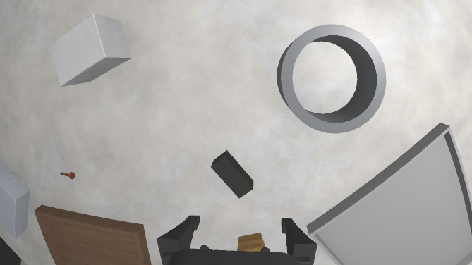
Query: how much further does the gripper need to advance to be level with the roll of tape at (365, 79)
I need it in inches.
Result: 2.7 inches
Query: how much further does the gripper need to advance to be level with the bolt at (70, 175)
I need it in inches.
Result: 3.5 inches
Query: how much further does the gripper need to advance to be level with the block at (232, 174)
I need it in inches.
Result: 3.0 inches
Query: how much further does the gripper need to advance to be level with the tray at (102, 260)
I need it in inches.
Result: 3.9 inches
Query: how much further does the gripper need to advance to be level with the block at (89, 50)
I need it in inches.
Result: 1.5 inches
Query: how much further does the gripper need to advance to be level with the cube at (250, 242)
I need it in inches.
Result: 3.1 inches
